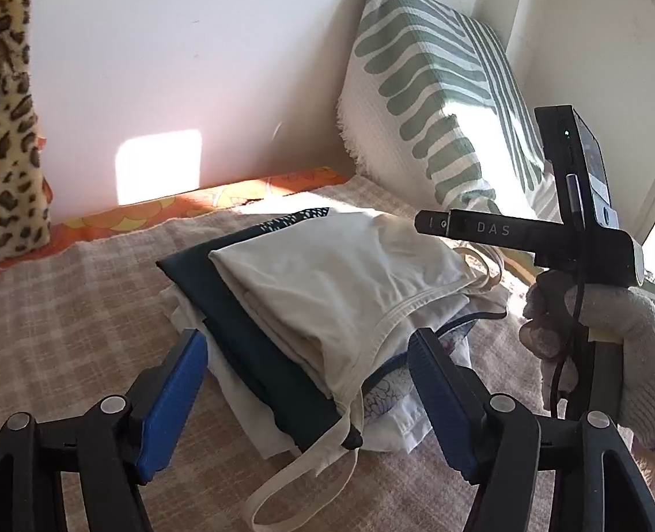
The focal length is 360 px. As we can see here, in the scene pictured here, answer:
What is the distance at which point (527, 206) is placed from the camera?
0.721m

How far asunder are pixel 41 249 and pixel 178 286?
0.656 ft

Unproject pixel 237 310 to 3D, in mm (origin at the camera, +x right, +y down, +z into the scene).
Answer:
(-58, 29, 221)

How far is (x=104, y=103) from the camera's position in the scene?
0.352 m

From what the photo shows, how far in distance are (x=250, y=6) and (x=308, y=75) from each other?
168 mm

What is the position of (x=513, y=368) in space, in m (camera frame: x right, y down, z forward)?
(0.182, 0.102, 0.302)

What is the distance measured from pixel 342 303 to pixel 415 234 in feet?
0.429

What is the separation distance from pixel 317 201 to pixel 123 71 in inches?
12.56

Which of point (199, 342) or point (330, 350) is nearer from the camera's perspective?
point (199, 342)

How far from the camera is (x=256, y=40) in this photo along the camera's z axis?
0.438 metres

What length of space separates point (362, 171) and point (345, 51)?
22.7 cm

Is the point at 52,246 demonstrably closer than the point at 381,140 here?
Yes

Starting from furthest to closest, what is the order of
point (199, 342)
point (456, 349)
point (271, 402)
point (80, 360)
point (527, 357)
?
point (527, 357) → point (456, 349) → point (80, 360) → point (271, 402) → point (199, 342)

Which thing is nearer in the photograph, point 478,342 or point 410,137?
point 478,342

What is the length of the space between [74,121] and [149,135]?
115 millimetres

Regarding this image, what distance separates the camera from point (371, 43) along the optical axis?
500 millimetres

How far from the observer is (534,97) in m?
0.922

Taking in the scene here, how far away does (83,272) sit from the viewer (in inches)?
10.76

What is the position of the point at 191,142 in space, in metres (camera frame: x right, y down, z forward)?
(-0.202, -0.183, 0.477)

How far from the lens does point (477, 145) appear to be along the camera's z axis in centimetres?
51.1

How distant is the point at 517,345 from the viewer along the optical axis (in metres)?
0.329

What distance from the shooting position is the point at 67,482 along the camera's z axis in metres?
0.141

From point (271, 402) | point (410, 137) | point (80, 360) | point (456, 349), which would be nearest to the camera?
point (271, 402)
